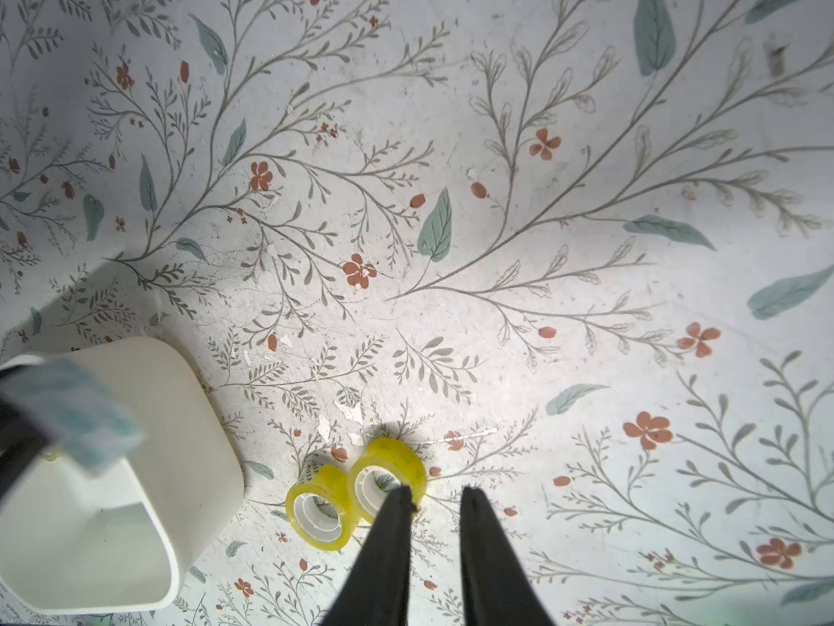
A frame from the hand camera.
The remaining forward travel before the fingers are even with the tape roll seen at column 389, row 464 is 7.9 centimeters.
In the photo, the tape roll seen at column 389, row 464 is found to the left of the gripper.
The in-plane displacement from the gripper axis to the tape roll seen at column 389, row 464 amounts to 3.0 centimeters left and 7.7 centimeters down.
